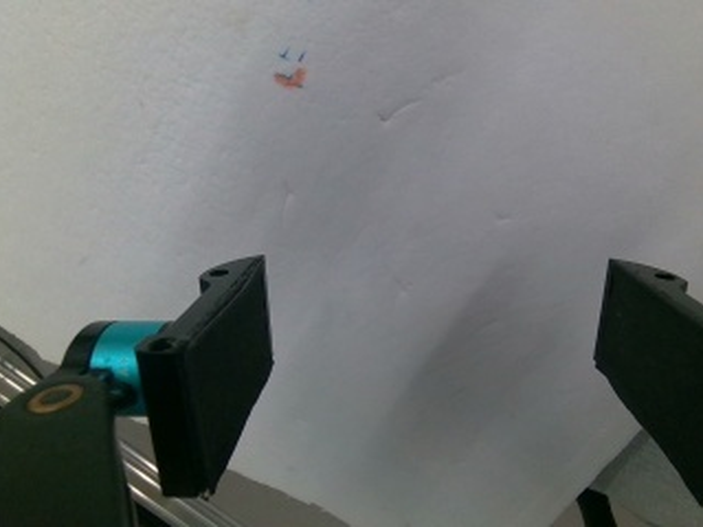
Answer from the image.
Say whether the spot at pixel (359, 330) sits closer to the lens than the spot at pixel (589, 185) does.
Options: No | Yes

No

